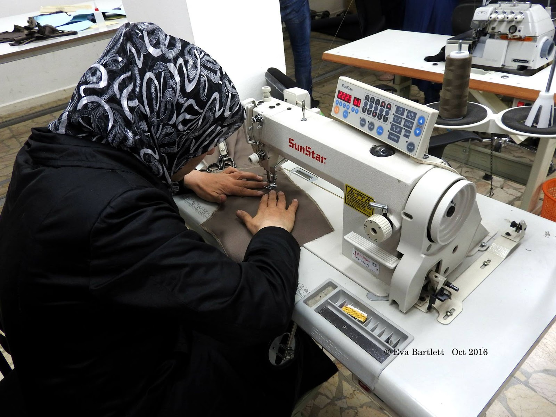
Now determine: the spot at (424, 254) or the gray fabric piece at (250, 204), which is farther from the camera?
The gray fabric piece at (250, 204)

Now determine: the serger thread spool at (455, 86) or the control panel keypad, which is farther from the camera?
The serger thread spool

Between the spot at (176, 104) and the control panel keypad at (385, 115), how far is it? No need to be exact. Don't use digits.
Thirty-six centimetres

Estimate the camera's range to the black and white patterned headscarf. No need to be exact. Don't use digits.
Ninety-three centimetres

